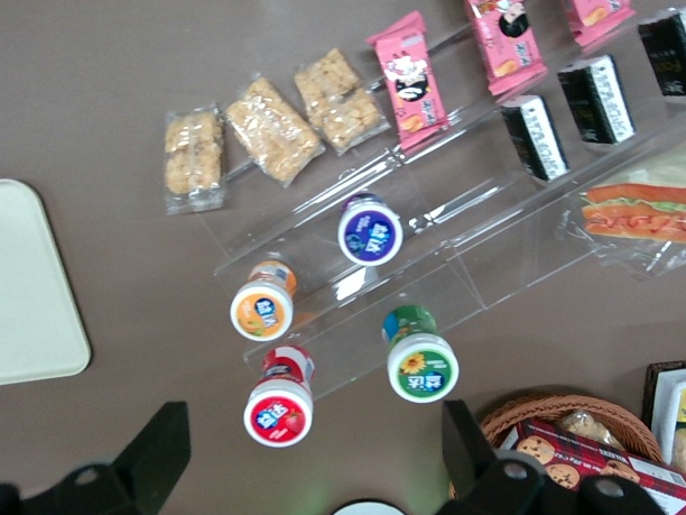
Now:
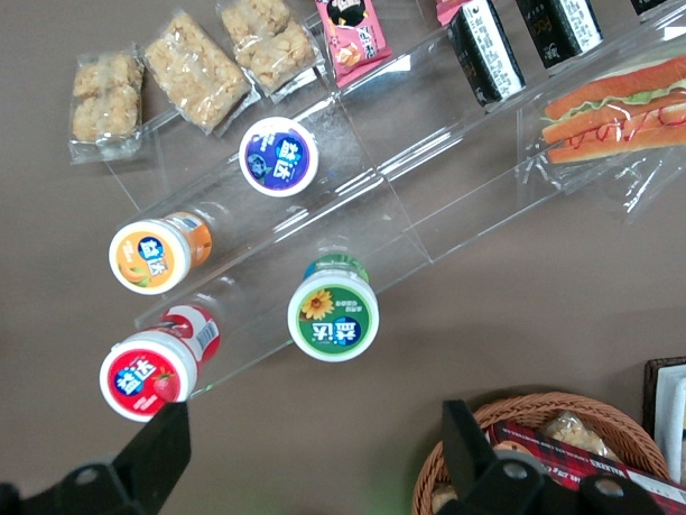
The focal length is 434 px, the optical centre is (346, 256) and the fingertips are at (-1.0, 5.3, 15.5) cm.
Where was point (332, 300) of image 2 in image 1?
[424, 360]
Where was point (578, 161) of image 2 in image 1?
[612, 236]
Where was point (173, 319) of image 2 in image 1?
[284, 362]
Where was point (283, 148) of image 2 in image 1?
[374, 229]
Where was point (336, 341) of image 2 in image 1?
[426, 389]
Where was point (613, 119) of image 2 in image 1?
[643, 214]
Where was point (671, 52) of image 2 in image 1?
out of view
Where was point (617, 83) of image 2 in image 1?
[648, 191]
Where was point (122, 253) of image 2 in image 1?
[242, 310]
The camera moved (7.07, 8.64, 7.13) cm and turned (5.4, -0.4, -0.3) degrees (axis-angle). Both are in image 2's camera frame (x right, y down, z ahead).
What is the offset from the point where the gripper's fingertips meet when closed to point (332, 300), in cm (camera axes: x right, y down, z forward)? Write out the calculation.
Match in image 1: (424, 360)
Lens distortion: small
Without the rotation = (424, 360) rotated by (-5.4, 0.4, 0.3) degrees = (429, 405)
Shift in y = 405 - 300 = 105 px
Pixels from centre = 405 - 256 = 149 px
Depth = (focal length * move down - pixels from centre * move ahead) / shift = (434 * 8.64 - 149 * 7.13) / 105 = (3749.76 - 1062.37) / 105 = 2687.39 / 105 = 25.6 cm
Right of the camera = (x - centre x) * depth / focal length = (332 - 346) * 25.6 / 434 = -0.8 cm
Down from the camera = (y - centre y) * depth / focal length = (300 - 256) * 25.6 / 434 = 2.6 cm
Offset = (right, down, depth) - fingertips = (-0.8, 2.6, 25.6) - (-1.0, 5.3, 15.5) = (0.2, -2.7, 10.1) cm
Would the fingertips close on that exact spot? no
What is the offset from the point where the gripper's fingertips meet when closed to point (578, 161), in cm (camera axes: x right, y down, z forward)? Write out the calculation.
Match in image 1: (612, 236)
Lens distortion: small
Without the rotation = (612, 236) rotated by (-5.4, 0.4, 0.3) degrees = (616, 278)
Shift in y = 278 - 161 = 117 px
Pixels from centre = 278 - 256 = 22 px
Depth = (focal length * move down - pixels from centre * move ahead) / shift = (434 * 8.64 - 22 * 7.13) / 117 = (3749.76 - 156.86) / 117 = 3592.9 / 117 = 30.7 cm
Right of the camera ~ 16.6 cm
Down from the camera ~ -6.8 cm
Offset = (right, down, depth) - fingertips = (16.6, -6.8, 30.7) - (-1.0, 5.3, 15.5) = (17.6, -12.1, 15.2) cm
Would the fingertips close on that exact spot? no
